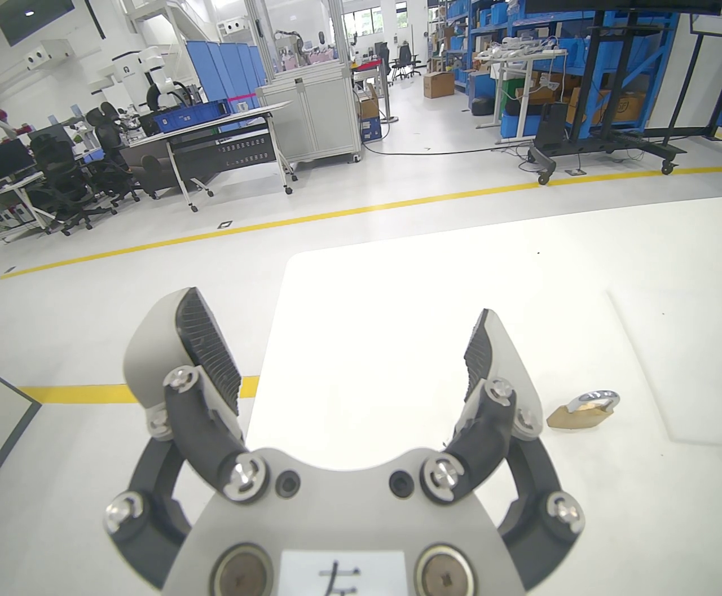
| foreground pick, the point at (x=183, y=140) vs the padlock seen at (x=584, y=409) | the padlock seen at (x=584, y=409) |
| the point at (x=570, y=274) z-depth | 0.37 metres |
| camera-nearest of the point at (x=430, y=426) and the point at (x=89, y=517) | the point at (x=430, y=426) |
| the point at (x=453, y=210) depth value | 1.86 metres |
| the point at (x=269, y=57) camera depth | 2.37 metres |
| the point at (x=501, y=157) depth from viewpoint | 2.33 metres |
